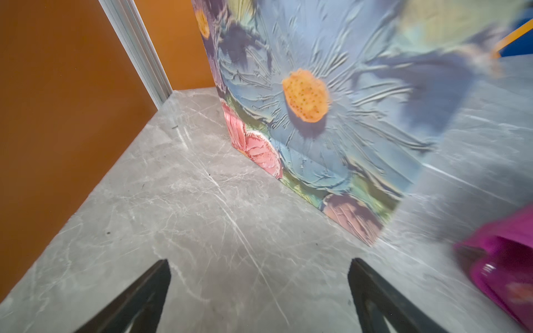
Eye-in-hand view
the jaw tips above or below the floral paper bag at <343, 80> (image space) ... below
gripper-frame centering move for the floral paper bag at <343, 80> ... right 4.4 centimetres, up 8.0 centimetres
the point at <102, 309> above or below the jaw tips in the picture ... below
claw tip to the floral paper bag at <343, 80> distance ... 10.2 centimetres
